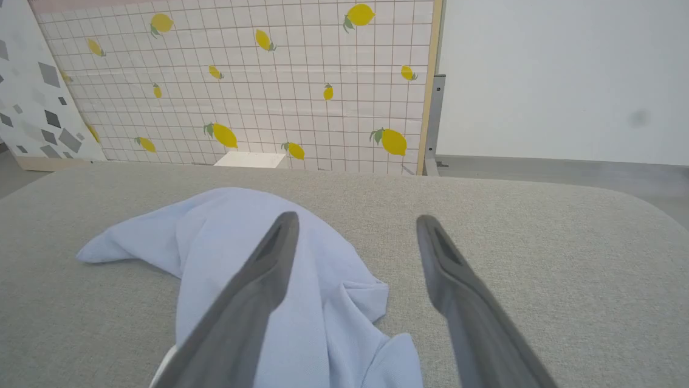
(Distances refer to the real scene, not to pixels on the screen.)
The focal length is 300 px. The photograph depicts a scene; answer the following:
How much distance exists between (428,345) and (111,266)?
13.22 inches

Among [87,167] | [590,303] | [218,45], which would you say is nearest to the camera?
[590,303]

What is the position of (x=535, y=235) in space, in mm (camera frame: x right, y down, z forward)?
(225, 49, 345)

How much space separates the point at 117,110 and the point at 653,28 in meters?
1.750

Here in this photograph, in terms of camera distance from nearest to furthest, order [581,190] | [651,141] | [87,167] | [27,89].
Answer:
[581,190], [87,167], [651,141], [27,89]

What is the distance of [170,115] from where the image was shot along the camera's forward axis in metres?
1.043

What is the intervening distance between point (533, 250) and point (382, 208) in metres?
0.179

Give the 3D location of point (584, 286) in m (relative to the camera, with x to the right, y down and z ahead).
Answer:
(0.235, 0.090, 0.284)

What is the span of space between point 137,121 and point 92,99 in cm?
17.6

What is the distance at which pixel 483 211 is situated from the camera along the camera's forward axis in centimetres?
38.5

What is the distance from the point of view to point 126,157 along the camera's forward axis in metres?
1.152

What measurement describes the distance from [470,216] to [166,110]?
1.068m

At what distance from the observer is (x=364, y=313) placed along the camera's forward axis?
0.252 meters

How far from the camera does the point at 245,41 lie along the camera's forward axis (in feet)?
2.831

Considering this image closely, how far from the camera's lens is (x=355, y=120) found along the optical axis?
941 millimetres

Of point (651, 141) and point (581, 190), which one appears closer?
point (581, 190)

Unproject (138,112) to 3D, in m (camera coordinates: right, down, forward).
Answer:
(-0.734, -0.289, 1.057)

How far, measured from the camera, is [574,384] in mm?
210

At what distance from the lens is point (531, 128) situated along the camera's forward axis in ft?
3.402

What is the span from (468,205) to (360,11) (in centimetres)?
63.1

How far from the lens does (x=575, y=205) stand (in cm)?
40.2

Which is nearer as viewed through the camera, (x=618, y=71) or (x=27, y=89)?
(x=618, y=71)

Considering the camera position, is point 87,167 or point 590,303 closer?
point 590,303
